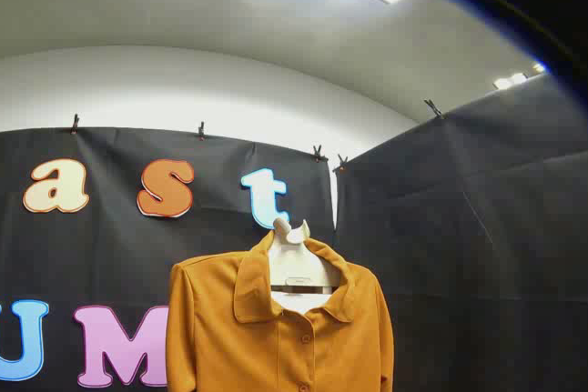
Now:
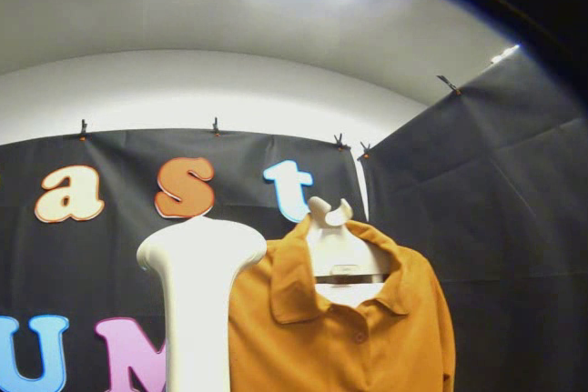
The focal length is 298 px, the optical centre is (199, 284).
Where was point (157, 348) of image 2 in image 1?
[130, 336]
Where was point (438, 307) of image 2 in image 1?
[380, 318]
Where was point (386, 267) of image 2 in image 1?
[335, 281]
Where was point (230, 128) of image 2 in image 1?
[215, 133]
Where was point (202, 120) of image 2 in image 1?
[189, 123]
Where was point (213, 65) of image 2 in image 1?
[208, 67]
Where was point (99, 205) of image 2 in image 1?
[84, 198]
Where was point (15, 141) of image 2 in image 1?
[8, 130]
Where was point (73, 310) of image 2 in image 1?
[53, 296]
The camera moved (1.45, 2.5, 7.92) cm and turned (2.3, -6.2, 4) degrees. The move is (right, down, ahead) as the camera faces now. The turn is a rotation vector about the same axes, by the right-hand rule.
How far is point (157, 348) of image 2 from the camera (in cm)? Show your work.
Same point in image 1: (130, 336)
Lens distortion: too large to triangulate
Depth ≈ 85.4 cm
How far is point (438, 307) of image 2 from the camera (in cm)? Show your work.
Same point in image 1: (380, 318)
Lens distortion: too large to triangulate
Depth ≈ 38.4 cm
